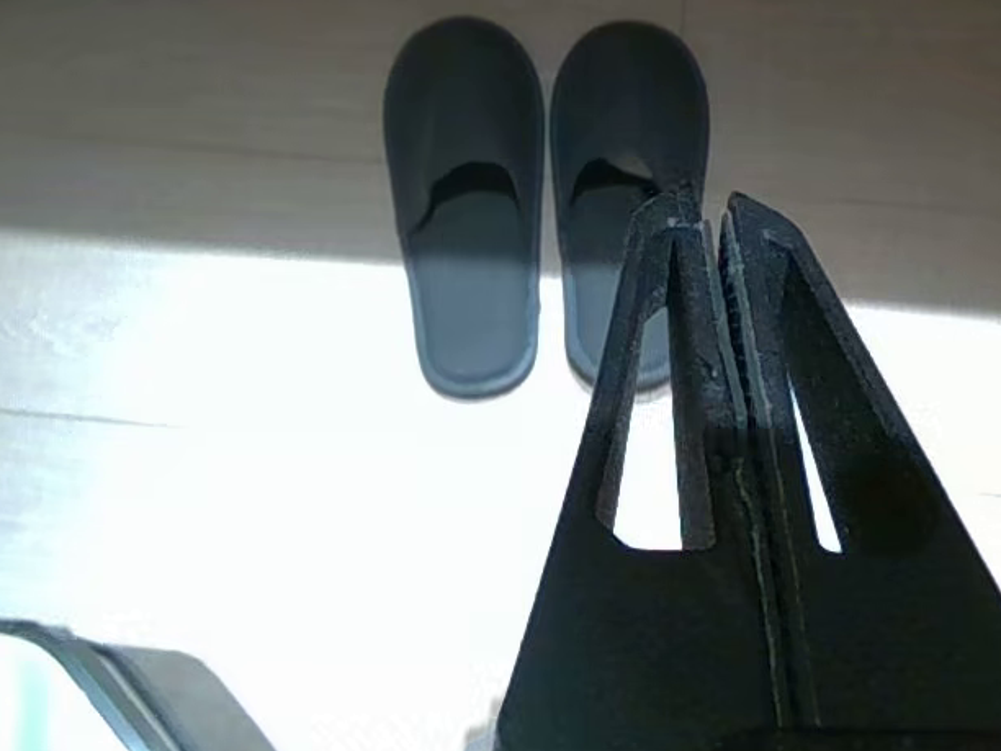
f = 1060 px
<question>How wide is the slipper located at <463, 121>, for grasping purposes?</question>
<answer>Probably around 9.8 cm.</answer>
